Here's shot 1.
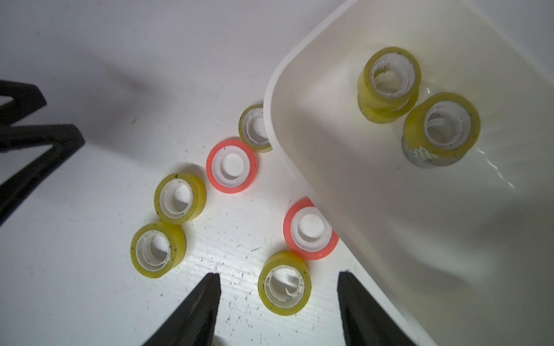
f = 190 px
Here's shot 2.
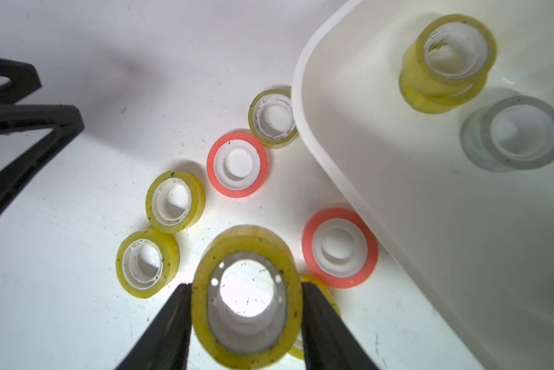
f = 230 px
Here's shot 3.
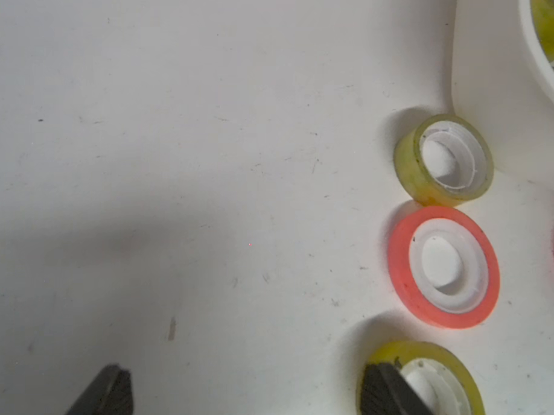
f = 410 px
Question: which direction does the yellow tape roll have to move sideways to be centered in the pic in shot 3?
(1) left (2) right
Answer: (1)

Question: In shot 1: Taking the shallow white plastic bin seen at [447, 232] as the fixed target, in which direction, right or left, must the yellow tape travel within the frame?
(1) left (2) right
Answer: (2)

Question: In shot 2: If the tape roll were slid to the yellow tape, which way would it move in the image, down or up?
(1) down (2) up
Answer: (2)

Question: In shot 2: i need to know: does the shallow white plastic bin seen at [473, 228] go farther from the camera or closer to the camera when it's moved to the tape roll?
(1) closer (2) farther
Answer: (1)

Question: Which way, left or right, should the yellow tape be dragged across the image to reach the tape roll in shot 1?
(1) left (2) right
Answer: (2)

